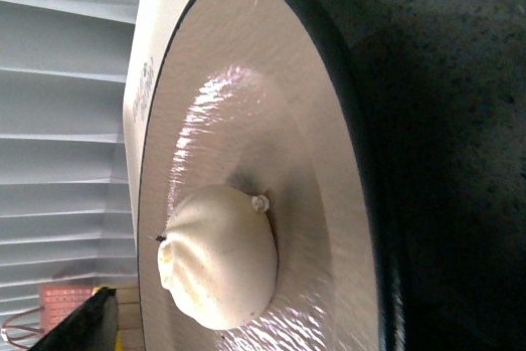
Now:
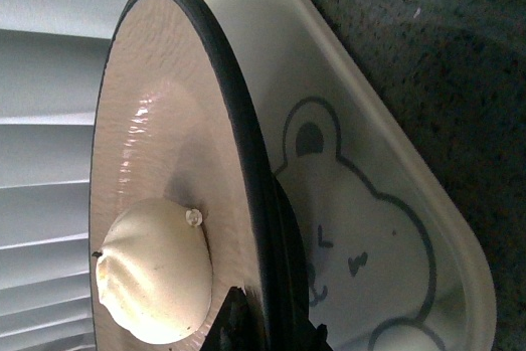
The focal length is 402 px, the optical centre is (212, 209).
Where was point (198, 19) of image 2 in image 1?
on the gripper
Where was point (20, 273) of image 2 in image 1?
[45, 170]
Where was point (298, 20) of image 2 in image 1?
out of view
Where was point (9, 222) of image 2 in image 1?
[39, 114]
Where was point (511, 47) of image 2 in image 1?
out of view
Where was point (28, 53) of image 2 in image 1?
out of view
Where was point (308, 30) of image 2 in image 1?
out of view
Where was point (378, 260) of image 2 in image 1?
out of view
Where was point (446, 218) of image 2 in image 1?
out of view
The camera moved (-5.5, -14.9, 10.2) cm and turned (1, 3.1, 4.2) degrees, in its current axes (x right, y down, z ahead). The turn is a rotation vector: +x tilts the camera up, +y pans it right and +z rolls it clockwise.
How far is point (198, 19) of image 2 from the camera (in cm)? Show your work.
Match in image 1: it moves with the camera, so can't triangulate
Depth by eye ≈ 8.8 cm
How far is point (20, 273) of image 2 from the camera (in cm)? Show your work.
Match in image 1: (45, 170)
Lens distortion: small
Without the rotation = (45, 170) rotated by (-1, -3.1, -4.2) degrees = (17, 190)
Parallax in y = 190 - 273 = -83 px
Pixels from centre = 190 - 209 = -19 px
Depth = (focal length × move down - pixels from centre × move ahead) / parallax = (402 × (-14.9) - (-19) × 10.2) / (-83) = (-5989.8 - (-193.8)) / (-83) = -5796 / (-83) = 69.8 cm
